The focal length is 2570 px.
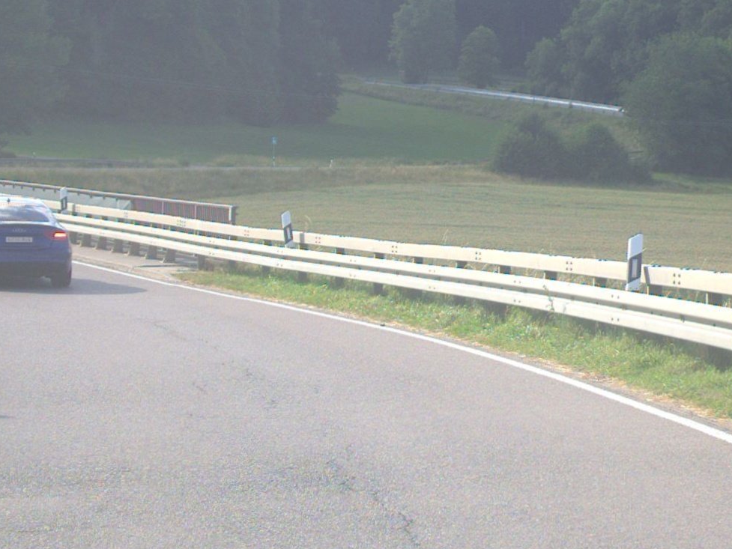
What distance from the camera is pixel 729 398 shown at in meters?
18.7

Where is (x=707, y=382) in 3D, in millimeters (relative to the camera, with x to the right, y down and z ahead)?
(2629, 828, 19680)

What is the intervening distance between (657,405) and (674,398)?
82 cm

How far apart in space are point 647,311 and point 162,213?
26375mm

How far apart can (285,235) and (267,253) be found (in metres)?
0.56

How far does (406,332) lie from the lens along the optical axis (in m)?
29.0

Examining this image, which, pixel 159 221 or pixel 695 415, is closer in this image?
pixel 695 415

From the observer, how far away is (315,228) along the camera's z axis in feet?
124

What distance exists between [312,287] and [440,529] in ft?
83.0

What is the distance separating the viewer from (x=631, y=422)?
17.6 m

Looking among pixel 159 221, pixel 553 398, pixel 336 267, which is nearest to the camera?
pixel 553 398

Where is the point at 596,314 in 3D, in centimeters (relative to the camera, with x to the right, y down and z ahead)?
(217, 38, 2417)

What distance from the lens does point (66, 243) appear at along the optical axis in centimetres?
3840

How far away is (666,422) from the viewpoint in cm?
1751

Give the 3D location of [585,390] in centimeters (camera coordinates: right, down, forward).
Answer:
(177, 93, 2060)

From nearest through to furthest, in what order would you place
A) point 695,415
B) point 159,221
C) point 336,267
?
point 695,415 < point 336,267 < point 159,221

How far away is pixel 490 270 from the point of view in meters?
30.3

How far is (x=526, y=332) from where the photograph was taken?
26.4 m

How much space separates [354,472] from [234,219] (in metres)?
32.4

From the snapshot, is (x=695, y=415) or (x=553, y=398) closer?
(x=695, y=415)

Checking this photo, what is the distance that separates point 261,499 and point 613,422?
4757 millimetres

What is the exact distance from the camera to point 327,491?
13883mm
